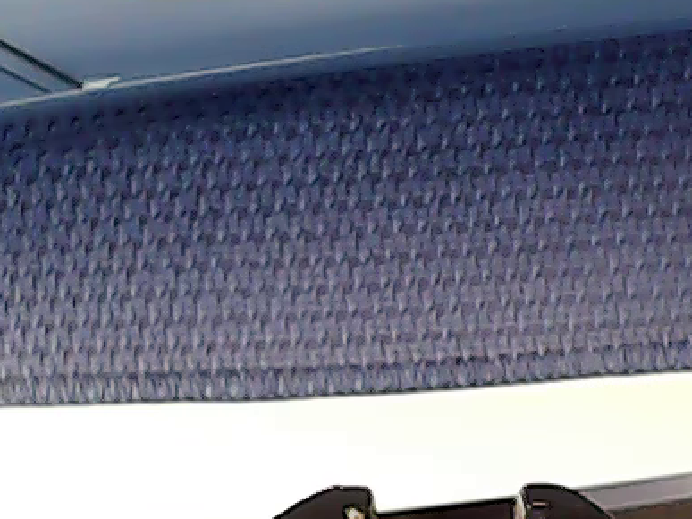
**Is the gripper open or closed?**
Open

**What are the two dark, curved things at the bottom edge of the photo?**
The gripper's fingers

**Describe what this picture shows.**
A close view of a blue-purple woven material with a pale, bright surface below it and the dark tips of a gripper at the bottom edge.

**Camera distance of the blue cloth near column 376, row 215, in mm? Just the number.**
316

**Not the pixel distance, the real one: how far is the blue cloth near column 376, row 215 from the spot at pixel column 632, row 228, in mm? Just the number.**
68

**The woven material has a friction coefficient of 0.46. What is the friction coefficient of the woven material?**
The woven material's friction coefficient is 0.46.

